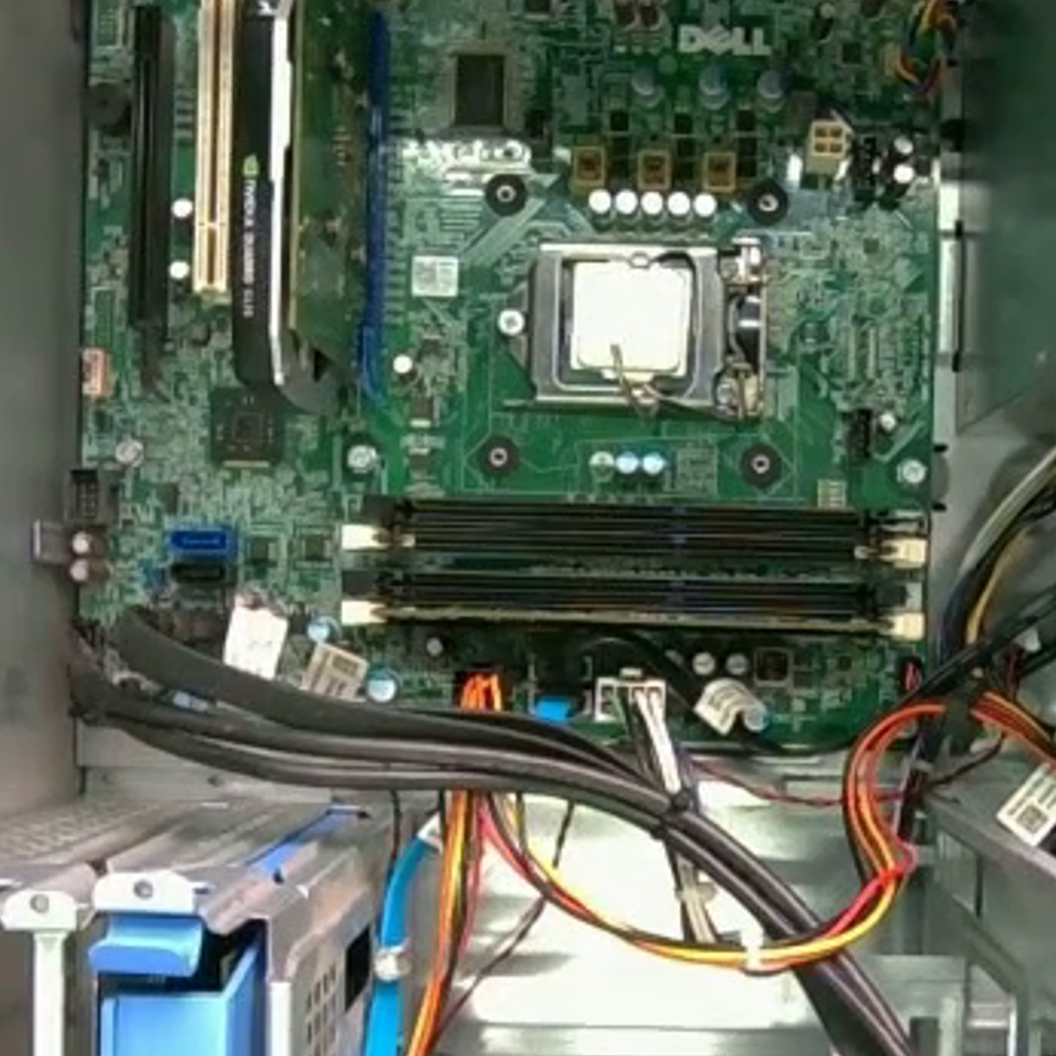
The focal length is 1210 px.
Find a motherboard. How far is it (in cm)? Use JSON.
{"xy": [514, 227], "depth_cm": 34.3}
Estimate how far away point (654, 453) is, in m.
0.343
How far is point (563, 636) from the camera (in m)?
0.336
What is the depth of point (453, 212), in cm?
34.3
